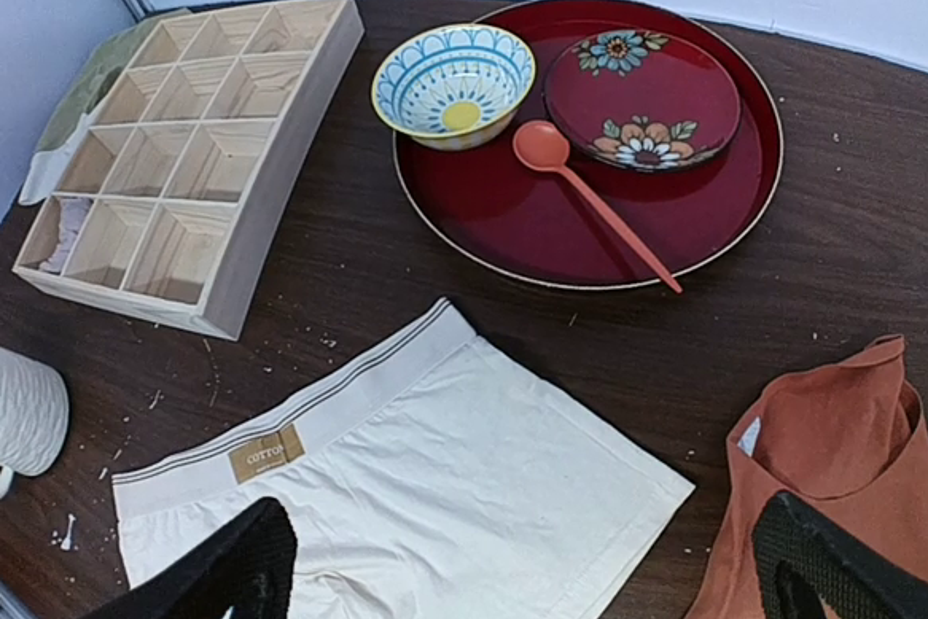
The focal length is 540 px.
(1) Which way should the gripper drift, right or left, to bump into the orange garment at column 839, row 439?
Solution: Right.
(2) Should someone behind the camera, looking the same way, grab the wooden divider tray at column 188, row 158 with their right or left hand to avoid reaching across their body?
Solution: Left.
